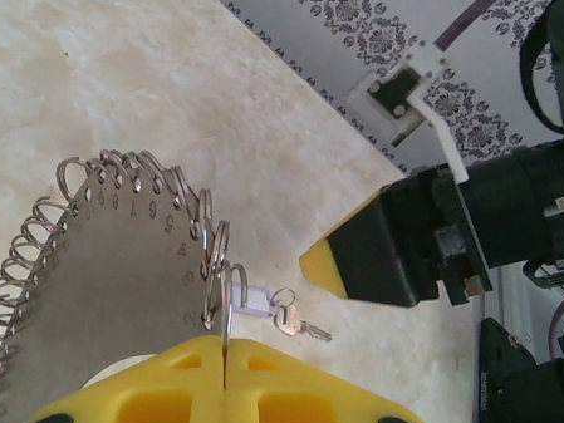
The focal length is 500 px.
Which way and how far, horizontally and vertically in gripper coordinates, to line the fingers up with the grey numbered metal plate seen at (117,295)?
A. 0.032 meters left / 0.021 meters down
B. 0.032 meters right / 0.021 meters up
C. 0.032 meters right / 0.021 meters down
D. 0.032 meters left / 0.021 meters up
A

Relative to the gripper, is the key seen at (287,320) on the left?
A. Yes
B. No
B

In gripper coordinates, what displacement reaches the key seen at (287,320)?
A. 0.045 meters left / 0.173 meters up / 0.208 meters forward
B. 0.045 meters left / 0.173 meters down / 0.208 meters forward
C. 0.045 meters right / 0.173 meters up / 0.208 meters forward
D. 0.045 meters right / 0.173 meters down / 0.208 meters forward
D

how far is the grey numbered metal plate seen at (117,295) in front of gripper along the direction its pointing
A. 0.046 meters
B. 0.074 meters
A

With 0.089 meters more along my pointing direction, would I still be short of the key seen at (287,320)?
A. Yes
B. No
A

